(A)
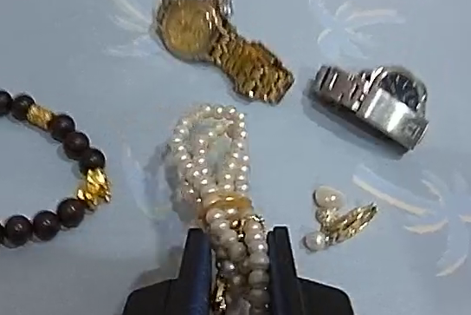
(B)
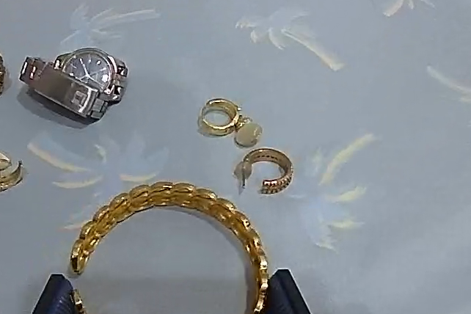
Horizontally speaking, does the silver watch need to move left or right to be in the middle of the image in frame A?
left

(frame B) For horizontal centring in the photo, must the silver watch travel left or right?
right

